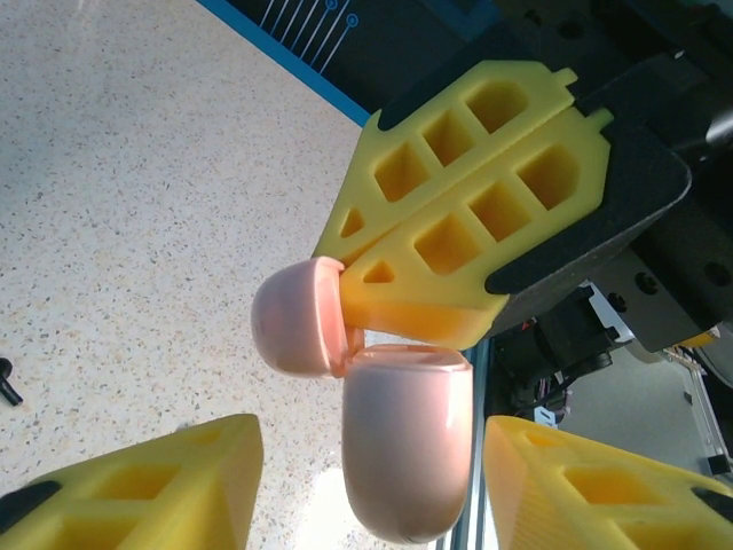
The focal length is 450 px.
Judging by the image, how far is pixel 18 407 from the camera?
0.27m

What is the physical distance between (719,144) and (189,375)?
345 millimetres

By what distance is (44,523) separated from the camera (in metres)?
0.06

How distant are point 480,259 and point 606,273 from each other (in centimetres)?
6.5

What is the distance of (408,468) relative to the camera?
6.0 centimetres

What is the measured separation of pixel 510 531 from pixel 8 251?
0.37m

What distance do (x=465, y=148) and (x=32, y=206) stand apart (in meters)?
0.37

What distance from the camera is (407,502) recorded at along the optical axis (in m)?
0.06

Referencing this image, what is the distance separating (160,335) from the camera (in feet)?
1.13

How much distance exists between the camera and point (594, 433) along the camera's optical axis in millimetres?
605

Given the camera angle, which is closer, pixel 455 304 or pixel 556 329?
pixel 455 304

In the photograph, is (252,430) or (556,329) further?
(556,329)

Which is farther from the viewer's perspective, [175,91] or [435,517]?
[175,91]

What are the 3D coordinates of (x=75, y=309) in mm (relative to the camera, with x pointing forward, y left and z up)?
(320, 211, -26)

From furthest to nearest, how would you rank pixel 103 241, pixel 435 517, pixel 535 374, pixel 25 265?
pixel 535 374 → pixel 103 241 → pixel 25 265 → pixel 435 517

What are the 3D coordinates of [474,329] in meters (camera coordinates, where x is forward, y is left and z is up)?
(0.088, -0.021, -0.011)

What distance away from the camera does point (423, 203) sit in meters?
0.09

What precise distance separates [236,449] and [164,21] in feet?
2.03

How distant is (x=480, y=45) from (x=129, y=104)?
45.6 centimetres

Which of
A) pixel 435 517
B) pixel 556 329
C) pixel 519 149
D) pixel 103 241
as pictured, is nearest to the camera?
pixel 435 517

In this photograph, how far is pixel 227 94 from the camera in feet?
1.76

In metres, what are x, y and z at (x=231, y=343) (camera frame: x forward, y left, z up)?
(0.375, 0.113, -0.058)

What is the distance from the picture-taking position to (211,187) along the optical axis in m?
0.45
